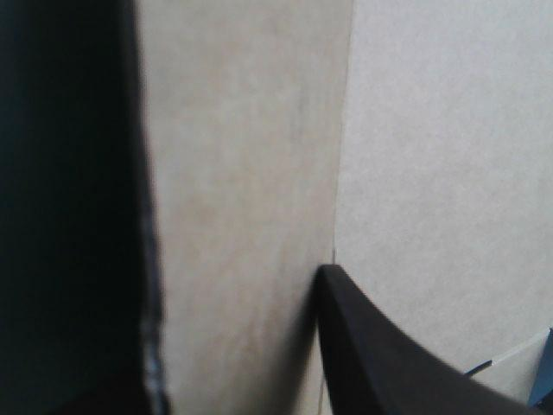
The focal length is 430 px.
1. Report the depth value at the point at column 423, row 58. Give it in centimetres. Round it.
Somewhere near 13 cm.
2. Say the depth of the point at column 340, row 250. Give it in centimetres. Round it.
About 15 cm from the camera.
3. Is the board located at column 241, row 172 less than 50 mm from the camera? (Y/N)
N
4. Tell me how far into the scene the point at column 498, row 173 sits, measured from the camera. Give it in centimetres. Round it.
18 cm from the camera.
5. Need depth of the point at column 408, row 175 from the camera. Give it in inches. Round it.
Roughly 6 in from the viewpoint.
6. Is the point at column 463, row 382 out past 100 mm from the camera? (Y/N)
N
